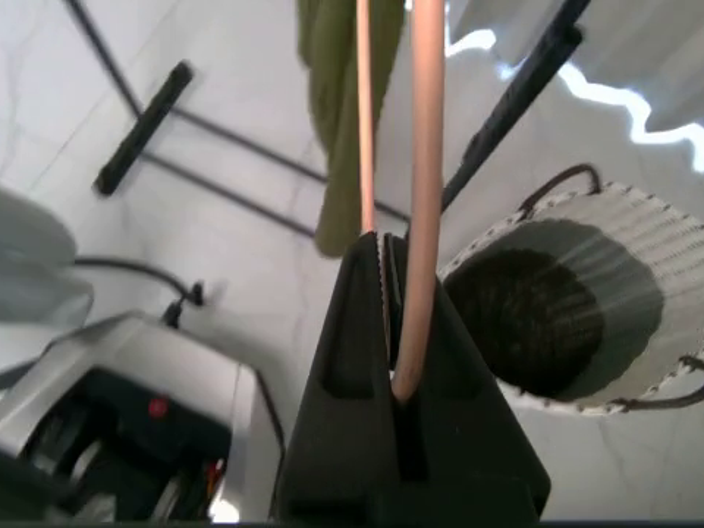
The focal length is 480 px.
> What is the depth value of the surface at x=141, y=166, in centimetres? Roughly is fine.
115 centimetres, roughly.
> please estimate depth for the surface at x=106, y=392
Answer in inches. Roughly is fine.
30 inches.
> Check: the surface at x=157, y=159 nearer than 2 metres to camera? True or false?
True
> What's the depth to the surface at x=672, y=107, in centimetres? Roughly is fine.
I'd estimate 126 centimetres.
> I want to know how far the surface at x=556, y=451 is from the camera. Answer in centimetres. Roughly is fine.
Approximately 109 centimetres.
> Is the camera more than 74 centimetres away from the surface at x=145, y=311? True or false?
True
